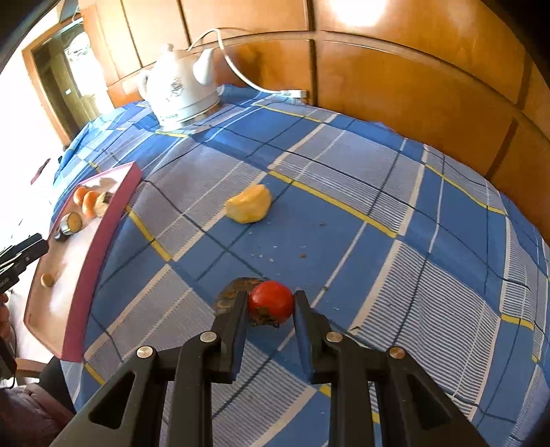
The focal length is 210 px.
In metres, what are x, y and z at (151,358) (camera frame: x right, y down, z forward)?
(-0.044, 0.044, 0.060)

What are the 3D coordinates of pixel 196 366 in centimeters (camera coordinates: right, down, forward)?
(-2.6, 4.4, 6.0)

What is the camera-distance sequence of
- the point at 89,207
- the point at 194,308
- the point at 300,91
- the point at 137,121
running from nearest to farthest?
the point at 194,308 < the point at 89,207 < the point at 300,91 < the point at 137,121

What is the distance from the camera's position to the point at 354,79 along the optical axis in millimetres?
279

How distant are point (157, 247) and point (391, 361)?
228 millimetres

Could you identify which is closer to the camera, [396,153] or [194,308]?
[194,308]

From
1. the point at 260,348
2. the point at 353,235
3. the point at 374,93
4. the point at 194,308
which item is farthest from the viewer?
the point at 374,93

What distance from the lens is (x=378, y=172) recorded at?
0.774ft

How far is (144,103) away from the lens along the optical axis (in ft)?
2.010

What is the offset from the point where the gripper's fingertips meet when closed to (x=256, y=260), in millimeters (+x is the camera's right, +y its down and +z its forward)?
(-14, -18, 63)

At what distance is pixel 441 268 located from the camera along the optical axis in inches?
6.35

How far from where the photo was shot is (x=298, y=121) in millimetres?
317

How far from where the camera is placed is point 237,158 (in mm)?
274

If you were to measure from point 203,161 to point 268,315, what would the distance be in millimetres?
249

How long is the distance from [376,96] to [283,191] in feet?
0.895

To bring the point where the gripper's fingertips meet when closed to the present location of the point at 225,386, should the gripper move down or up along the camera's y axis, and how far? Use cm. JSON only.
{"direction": "down", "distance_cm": 7.7}

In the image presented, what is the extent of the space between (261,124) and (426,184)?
0.897 feet

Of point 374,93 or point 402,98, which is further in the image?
point 374,93

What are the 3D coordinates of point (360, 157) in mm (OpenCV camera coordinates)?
(122, -113, 254)

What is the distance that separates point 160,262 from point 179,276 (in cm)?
3.0

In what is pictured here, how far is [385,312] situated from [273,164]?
214 millimetres

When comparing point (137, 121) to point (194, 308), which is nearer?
point (194, 308)

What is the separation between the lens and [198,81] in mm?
309

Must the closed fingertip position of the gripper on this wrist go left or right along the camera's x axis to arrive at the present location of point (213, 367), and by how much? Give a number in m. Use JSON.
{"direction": "left", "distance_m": 0.021}

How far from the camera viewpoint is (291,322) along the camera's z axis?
0.159m

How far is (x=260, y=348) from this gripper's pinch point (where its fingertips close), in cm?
5.3

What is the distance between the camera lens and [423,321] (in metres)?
0.140
